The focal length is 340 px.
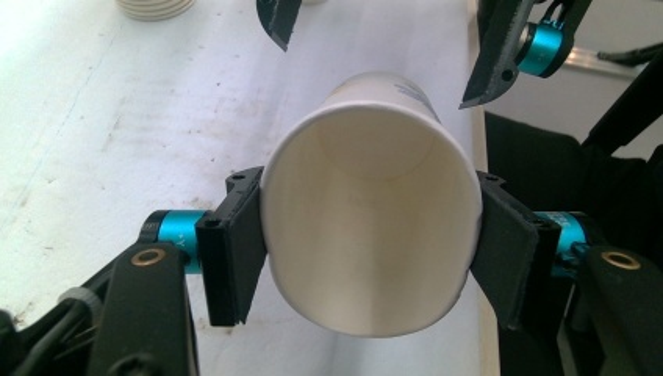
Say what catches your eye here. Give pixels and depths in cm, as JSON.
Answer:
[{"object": "paper cup", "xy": [372, 235], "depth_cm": 13.2}]

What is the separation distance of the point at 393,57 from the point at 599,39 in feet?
4.274

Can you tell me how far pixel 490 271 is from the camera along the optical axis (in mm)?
86

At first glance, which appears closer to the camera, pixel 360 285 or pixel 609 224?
pixel 360 285

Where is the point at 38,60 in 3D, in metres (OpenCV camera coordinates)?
(-0.239, -0.104, 0.275)

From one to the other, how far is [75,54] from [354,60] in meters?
0.231

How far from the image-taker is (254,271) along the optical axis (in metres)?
0.089

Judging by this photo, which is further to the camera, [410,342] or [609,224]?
[609,224]

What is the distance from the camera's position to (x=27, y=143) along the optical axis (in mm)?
241

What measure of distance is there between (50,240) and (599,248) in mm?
272

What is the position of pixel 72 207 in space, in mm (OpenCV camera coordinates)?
(-170, 13, 220)

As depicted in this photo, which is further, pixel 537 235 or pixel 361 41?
pixel 361 41

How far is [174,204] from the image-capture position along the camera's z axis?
0.730ft

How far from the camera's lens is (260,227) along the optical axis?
9.5 cm

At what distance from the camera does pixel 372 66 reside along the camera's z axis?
0.918 ft

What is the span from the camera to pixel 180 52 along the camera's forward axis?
28.2 centimetres

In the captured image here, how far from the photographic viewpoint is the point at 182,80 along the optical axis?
0.882ft
